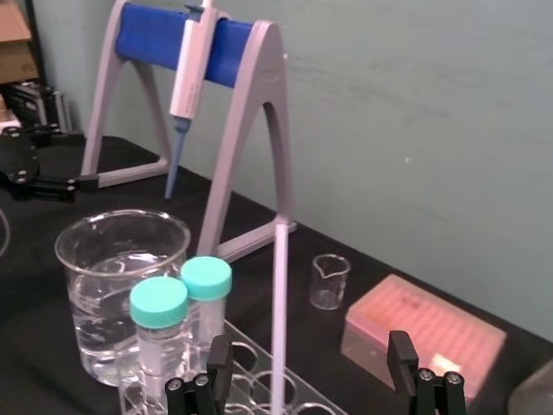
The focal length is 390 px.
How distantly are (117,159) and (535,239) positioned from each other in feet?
2.454

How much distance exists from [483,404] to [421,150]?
46.8 centimetres

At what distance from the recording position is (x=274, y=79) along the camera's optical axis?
0.422 m

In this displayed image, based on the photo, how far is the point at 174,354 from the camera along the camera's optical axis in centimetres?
25.0

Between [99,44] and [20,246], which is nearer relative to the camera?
[20,246]

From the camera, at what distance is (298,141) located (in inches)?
34.58

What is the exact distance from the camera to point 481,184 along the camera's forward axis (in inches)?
25.49

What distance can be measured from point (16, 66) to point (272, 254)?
5.224 ft

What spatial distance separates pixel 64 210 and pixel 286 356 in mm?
389

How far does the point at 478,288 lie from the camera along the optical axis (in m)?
0.705

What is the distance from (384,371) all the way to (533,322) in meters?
0.479

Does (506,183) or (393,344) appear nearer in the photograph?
(393,344)

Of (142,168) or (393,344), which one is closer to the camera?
(393,344)

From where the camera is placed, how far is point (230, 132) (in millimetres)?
418

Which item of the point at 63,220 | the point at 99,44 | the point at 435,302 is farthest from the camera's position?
the point at 99,44

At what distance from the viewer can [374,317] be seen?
34.3 centimetres

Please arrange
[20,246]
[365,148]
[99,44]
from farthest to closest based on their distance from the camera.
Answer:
[99,44] → [365,148] → [20,246]

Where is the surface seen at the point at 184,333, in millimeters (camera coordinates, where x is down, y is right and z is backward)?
(82, -60, -253)

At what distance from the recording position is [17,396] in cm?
30.1

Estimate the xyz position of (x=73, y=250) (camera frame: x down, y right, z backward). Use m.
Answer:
(0.033, -0.154, -0.298)

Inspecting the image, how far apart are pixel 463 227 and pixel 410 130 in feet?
0.655

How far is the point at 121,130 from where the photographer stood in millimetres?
1405

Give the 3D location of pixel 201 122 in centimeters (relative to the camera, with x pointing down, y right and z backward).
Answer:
(-23.2, -20.2, -106.6)
